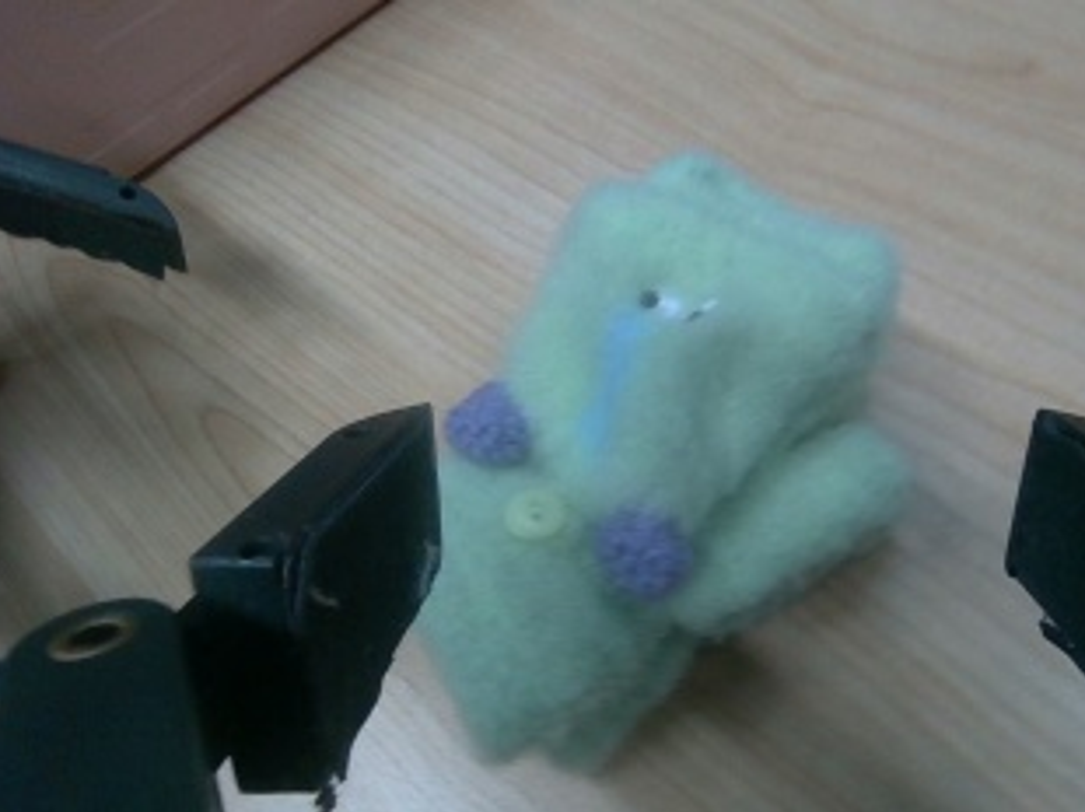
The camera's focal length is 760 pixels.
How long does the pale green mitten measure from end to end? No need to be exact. 11 centimeters
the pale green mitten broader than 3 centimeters yes
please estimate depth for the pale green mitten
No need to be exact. 13 centimeters
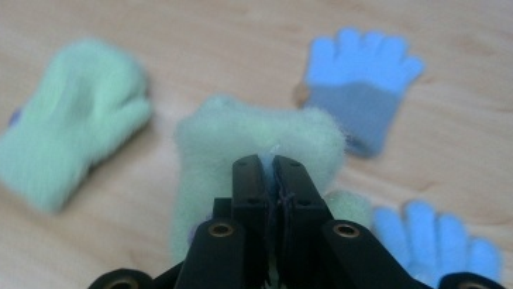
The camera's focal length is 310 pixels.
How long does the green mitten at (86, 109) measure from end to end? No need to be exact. 11 centimeters
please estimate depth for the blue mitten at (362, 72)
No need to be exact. 23 centimeters
